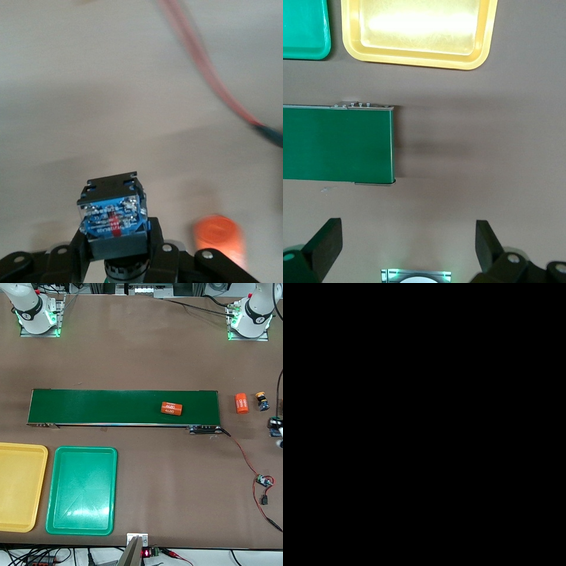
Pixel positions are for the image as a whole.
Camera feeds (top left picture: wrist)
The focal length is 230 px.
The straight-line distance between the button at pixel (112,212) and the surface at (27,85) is 5.7 inches.
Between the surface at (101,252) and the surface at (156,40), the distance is 6.7 inches.
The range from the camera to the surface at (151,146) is 9.2 inches.
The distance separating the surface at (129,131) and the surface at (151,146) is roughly 1.1 inches.
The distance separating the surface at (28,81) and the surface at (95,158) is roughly 3.7 inches.
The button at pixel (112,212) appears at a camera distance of 4.7 inches.
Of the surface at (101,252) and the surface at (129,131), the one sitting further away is the surface at (129,131).
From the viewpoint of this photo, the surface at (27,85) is 7.8 inches away.
